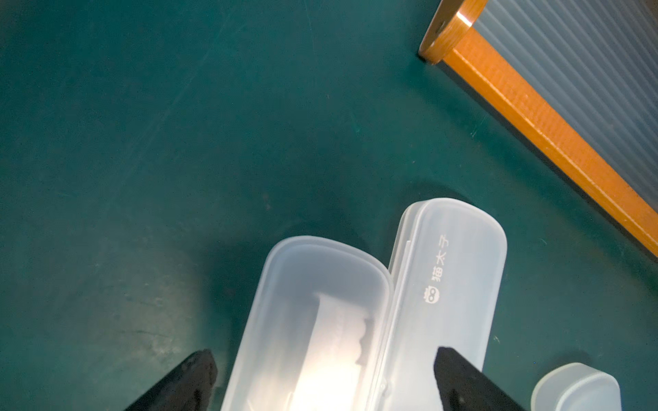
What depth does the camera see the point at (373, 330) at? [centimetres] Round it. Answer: 13 cm
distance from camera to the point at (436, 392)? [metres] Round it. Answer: 0.13 m
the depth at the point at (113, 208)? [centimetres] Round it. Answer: 11 cm
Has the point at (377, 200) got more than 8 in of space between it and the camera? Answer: No
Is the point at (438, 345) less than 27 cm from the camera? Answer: Yes
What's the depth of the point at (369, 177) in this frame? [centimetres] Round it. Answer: 14 cm
